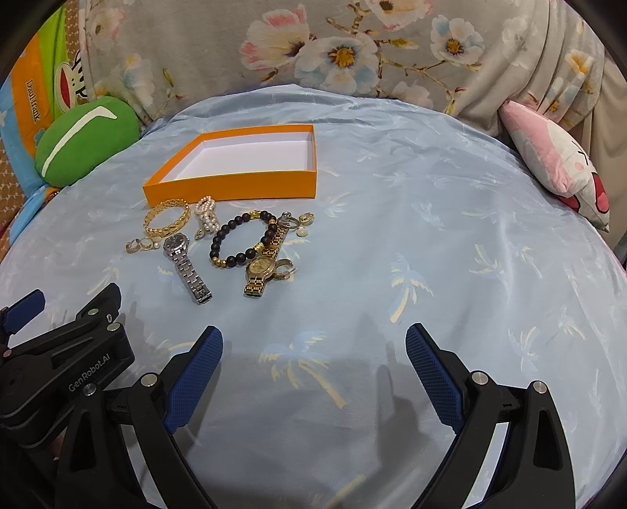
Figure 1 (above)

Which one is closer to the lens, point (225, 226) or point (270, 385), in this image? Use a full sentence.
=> In the comparison between point (225, 226) and point (270, 385), the closer to the camera is point (270, 385).
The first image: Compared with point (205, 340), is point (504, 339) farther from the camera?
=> Yes
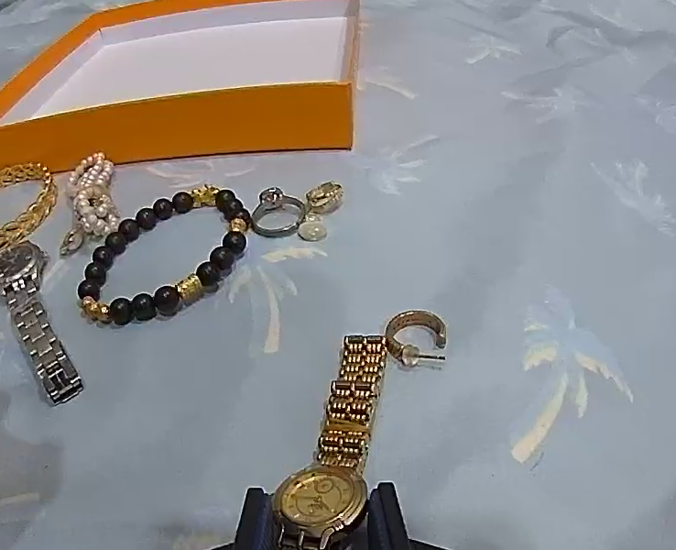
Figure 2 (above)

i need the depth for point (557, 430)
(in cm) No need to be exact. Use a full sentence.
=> Measured from the camera, point (557, 430) is 14 centimetres away.
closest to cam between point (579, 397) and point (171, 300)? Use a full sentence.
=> In the depth comparison of point (579, 397) and point (171, 300), the closer one is point (579, 397).
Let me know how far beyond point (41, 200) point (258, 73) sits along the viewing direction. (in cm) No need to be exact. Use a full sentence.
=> Seen from the camera, point (258, 73) lies further off than point (41, 200) by about 9 centimetres.
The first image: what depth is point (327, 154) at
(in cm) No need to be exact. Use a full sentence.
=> The camera's distance to point (327, 154) comes out to 34 centimetres.
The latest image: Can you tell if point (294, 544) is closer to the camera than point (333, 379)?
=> Yes
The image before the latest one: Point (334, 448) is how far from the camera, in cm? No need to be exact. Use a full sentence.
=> The camera is separated from point (334, 448) by 9 centimetres.
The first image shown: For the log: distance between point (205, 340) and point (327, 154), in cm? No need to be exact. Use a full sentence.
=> Between point (205, 340) and point (327, 154), the distance is 33 centimetres.
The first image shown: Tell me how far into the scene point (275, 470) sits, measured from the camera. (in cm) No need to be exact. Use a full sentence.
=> Seen from the camera, point (275, 470) lies at a depth of 9 centimetres.
